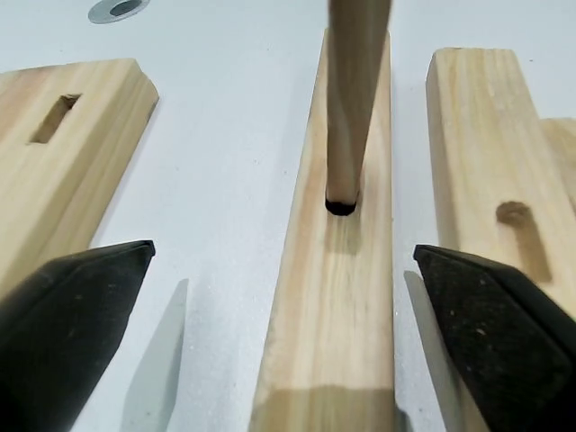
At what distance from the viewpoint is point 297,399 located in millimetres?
77

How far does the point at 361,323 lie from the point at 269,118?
4.90 inches

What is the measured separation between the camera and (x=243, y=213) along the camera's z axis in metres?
0.128

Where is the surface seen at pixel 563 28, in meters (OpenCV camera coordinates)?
(0.183, -0.134, 0.172)

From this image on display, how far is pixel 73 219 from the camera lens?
0.121 metres

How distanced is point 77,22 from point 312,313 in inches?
13.38

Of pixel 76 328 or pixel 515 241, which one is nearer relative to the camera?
pixel 76 328

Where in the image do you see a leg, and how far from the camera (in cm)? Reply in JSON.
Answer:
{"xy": [337, 297], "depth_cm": 8.8}

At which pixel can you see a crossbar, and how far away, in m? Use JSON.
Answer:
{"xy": [355, 90], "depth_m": 0.061}

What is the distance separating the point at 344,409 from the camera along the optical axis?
7.5 centimetres

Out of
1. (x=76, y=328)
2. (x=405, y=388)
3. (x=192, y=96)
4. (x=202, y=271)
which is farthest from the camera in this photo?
(x=192, y=96)

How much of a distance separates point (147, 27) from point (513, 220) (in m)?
0.289

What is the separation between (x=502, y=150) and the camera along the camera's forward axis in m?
0.109

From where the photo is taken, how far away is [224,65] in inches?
7.40

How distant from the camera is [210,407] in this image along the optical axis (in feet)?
0.297

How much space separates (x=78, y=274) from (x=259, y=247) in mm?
66

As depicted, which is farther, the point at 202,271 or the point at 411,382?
the point at 202,271

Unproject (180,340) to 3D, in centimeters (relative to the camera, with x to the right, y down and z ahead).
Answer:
(-4.0, 4.1, 10.3)

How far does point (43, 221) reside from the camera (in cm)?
11.0
